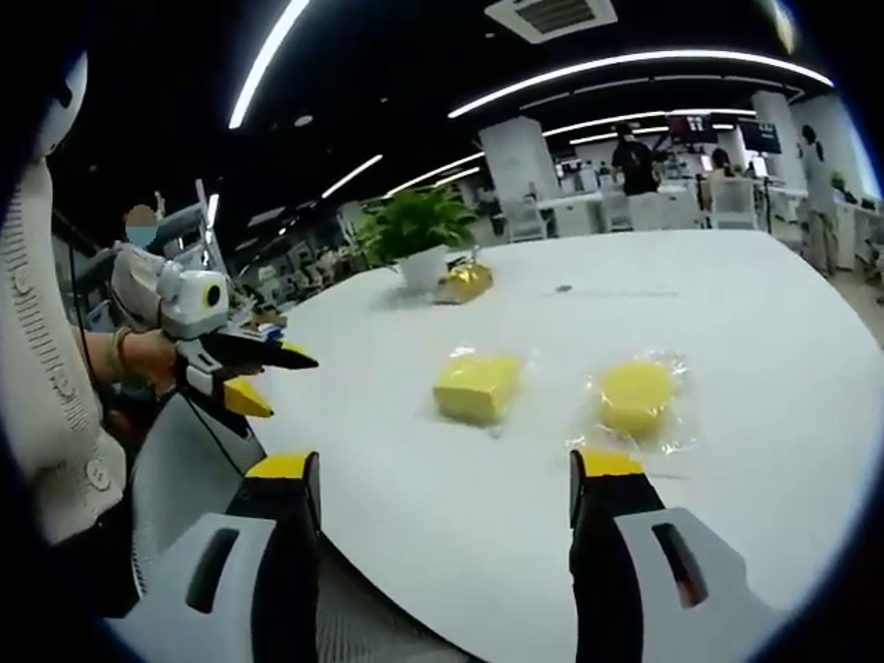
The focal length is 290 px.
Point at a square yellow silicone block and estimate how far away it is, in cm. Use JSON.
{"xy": [474, 390], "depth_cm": 30.8}
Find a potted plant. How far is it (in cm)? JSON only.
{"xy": [412, 234], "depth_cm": 81.8}
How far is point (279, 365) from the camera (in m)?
0.299
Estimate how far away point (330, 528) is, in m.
0.222
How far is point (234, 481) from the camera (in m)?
0.247
